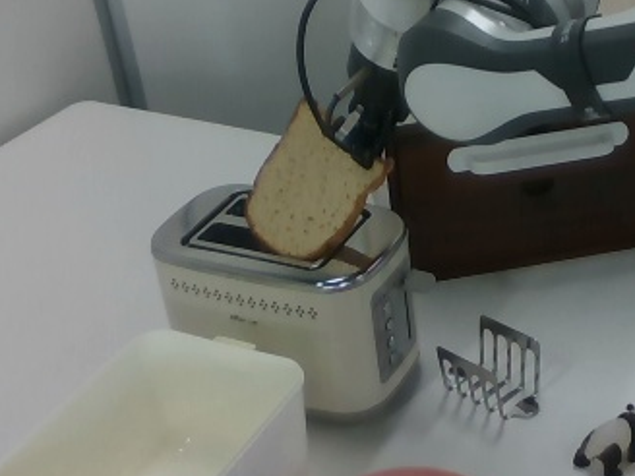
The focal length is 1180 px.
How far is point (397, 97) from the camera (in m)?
0.989
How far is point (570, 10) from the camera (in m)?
0.838
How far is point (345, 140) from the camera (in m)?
1.017
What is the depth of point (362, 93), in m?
0.996
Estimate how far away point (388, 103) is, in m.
0.996
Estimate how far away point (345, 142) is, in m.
1.017
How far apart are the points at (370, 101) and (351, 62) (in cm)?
3.6
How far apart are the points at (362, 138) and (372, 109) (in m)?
0.066
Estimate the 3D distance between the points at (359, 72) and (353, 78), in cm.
1.5
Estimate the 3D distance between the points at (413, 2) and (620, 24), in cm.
20.7
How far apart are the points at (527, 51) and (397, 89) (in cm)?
23.7
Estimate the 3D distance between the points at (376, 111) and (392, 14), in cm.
13.7
